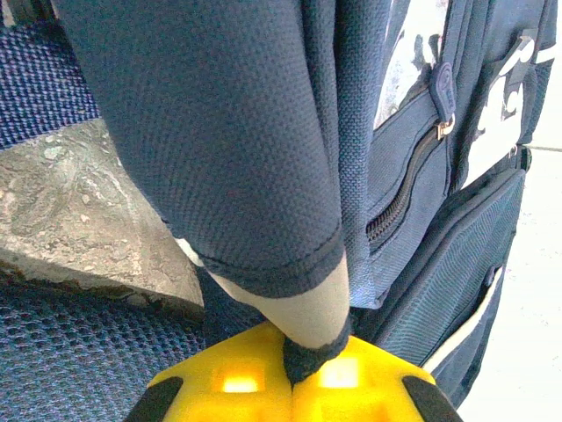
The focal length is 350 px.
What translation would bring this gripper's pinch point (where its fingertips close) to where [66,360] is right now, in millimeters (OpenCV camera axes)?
(-72, 14, 19)

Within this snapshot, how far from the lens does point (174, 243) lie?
0.149 meters

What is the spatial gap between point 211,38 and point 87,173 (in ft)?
0.294

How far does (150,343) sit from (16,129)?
0.281 feet

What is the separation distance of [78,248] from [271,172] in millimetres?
98

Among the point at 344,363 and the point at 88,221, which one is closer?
the point at 344,363

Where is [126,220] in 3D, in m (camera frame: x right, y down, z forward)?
(-0.058, 0.003, 0.131)

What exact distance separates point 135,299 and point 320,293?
0.106m

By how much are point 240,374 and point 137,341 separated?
0.255 ft

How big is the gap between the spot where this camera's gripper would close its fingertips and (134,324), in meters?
0.067

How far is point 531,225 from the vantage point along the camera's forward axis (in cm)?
59.6

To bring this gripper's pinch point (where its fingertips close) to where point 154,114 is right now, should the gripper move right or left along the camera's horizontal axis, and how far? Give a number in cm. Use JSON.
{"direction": "left", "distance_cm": 2.1}

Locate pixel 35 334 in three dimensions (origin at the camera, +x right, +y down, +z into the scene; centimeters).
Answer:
(-7.6, 3.8, 10.6)

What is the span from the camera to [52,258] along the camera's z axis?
4.55 inches

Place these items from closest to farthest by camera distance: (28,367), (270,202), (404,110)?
(270,202), (28,367), (404,110)

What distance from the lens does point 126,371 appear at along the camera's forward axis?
12.8 cm

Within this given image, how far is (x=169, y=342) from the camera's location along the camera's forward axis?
0.137 meters

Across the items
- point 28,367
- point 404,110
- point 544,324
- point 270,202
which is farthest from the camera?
point 544,324

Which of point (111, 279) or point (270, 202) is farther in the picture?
point (111, 279)

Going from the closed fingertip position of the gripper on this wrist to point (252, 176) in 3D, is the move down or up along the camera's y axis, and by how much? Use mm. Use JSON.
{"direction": "up", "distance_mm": 40}

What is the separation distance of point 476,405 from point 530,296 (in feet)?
0.652

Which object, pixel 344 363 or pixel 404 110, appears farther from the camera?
pixel 404 110

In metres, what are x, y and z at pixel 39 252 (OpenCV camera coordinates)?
(-0.079, 0.014, 0.112)

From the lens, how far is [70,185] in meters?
0.114

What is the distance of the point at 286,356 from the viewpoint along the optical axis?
0.230ft

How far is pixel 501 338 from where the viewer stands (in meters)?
0.563

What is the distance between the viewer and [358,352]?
0.071 m
